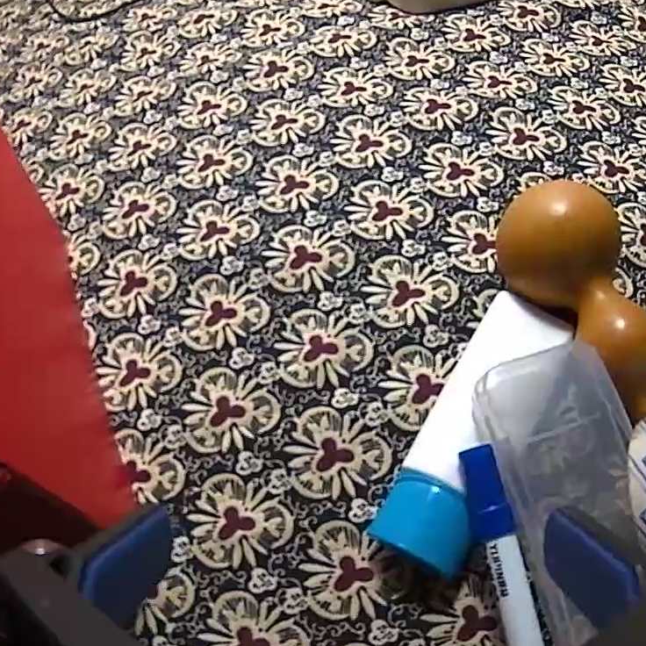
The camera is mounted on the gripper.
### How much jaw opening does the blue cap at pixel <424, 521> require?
roughly 35 millimeters

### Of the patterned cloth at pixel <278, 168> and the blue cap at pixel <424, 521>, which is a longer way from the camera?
the patterned cloth

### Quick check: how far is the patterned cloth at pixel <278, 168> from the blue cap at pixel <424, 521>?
roughly 200 millimeters

